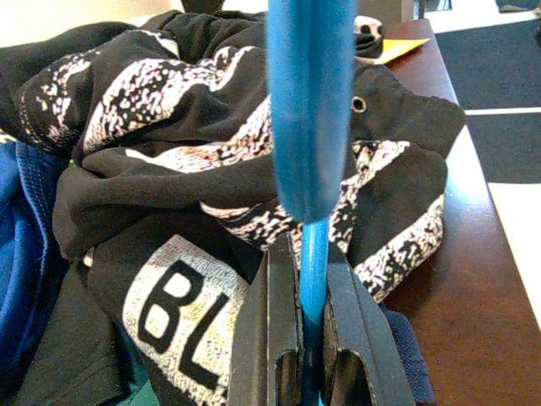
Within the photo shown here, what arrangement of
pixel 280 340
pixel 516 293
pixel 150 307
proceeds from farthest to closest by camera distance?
pixel 516 293 → pixel 150 307 → pixel 280 340

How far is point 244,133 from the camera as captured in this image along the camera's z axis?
0.474ft

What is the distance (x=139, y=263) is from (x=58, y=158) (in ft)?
0.393

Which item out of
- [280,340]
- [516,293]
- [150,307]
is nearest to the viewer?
[280,340]

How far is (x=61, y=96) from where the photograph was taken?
0.580 feet

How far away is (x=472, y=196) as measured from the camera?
0.708ft

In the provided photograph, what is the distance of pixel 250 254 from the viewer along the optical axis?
0.136m

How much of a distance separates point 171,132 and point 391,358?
0.128m

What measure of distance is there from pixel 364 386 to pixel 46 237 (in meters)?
0.187

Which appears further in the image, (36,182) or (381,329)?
(36,182)

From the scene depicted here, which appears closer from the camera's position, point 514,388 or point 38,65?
point 514,388

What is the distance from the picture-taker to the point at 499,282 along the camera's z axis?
0.171m

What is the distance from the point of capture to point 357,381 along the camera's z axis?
0.063 metres

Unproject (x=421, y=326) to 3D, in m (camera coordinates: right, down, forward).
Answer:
(0.072, 0.060, 0.162)

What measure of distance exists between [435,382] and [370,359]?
10.6 centimetres

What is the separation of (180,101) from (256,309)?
108 millimetres

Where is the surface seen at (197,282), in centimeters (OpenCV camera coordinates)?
(-2.8, 3.1, 12.9)

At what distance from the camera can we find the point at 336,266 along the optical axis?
3.33 inches

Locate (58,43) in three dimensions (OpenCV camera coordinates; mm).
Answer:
(-131, -97, 211)

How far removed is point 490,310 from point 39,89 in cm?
25.5

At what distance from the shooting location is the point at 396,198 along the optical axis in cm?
18.1

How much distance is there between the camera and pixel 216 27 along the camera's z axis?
22.3 centimetres

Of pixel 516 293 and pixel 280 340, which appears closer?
pixel 280 340
